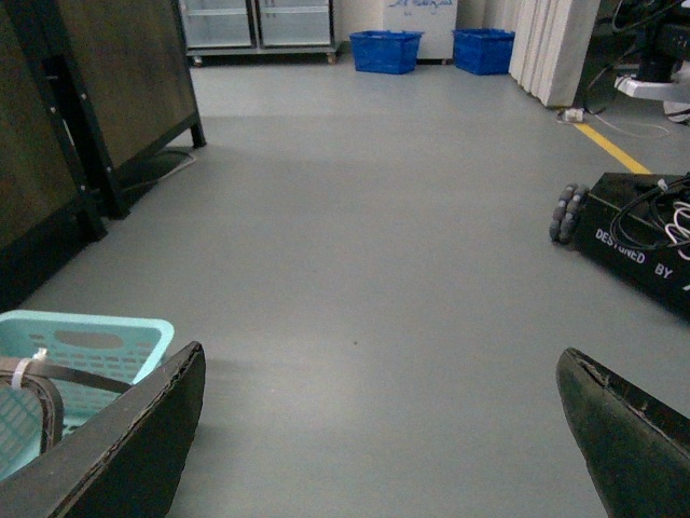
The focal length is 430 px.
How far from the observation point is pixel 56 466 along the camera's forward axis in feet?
0.205

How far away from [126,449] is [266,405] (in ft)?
2.229

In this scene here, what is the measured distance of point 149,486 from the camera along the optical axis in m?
0.076

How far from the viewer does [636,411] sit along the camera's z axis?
0.248 feet

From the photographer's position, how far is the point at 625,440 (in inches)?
3.05

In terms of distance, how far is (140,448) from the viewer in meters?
0.072

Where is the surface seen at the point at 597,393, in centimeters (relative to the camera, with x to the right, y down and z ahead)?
(5.0, 2.5, 8.4)

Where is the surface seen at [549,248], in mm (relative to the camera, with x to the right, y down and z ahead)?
(519, -39, 1089)

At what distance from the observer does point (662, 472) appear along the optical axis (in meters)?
0.070

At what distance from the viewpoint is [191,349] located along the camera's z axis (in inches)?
3.67

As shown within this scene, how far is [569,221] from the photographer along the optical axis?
1.083 m

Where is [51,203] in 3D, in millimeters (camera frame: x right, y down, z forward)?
(-717, -148, 1037)

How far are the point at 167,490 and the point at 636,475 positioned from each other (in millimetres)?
87

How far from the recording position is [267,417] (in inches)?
27.20

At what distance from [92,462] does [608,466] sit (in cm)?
9.1

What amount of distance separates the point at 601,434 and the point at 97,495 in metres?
0.089

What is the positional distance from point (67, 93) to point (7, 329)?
2.475ft
